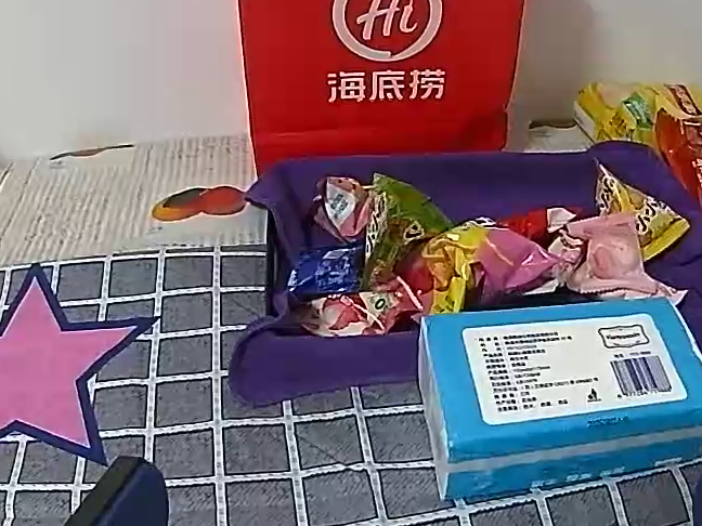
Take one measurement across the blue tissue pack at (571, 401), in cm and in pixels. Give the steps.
Physical span: about 10.0 cm
Edges: (558, 304), (583, 479)
Span in pixels = sqrt((583 - 558)^2 + (479 - 304)^2) = 177 px
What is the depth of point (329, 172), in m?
0.53
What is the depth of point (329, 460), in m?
0.36
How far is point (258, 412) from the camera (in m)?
0.38
